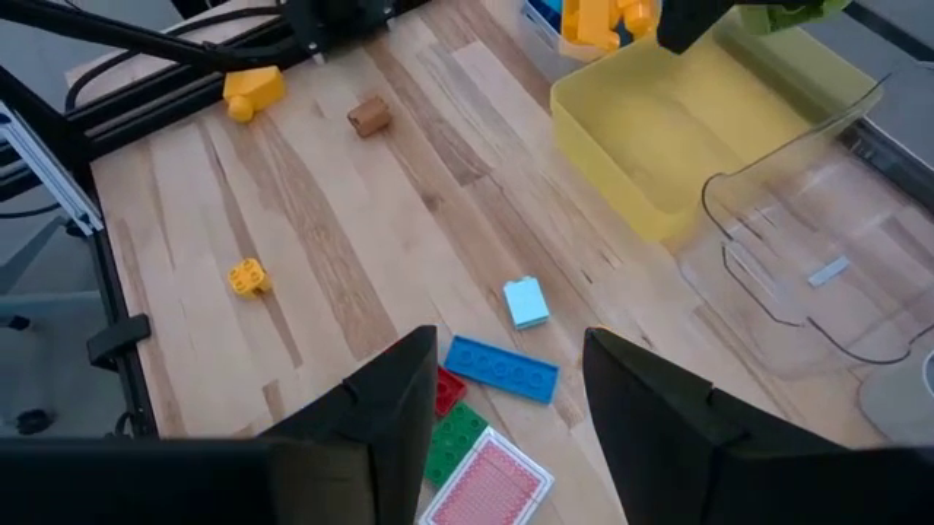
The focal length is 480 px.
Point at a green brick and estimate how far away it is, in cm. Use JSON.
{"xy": [456, 439], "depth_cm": 38.4}
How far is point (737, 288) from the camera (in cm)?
43.4
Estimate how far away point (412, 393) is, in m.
0.078
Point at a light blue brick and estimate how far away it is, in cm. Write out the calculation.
Location: (526, 301)
Edge pixels: (518, 280), (533, 326)
Size in pixels = sqrt((533 - 518)^2 + (326 - 280)^2) = 48 px
Actual size ≈ 4.4 cm
Depth = focal length * actual size / size in pixels = 480 * 4.4 / 48 = 44.0 cm
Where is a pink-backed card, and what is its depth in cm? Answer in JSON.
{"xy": [489, 481], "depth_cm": 36.9}
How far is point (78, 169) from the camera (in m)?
0.562
